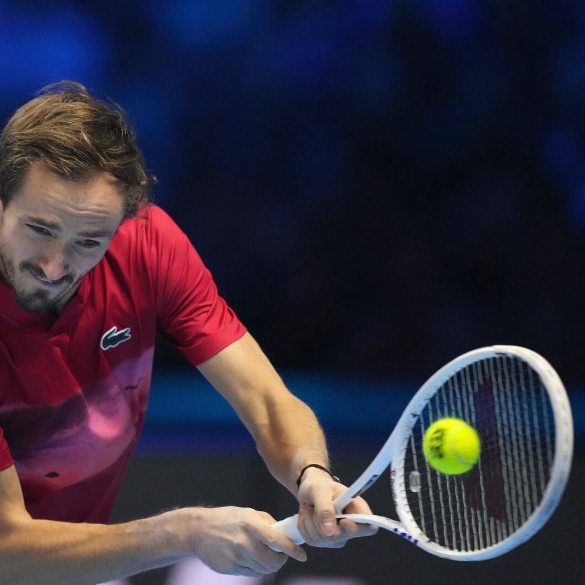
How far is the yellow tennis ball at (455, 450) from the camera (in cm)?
859.6
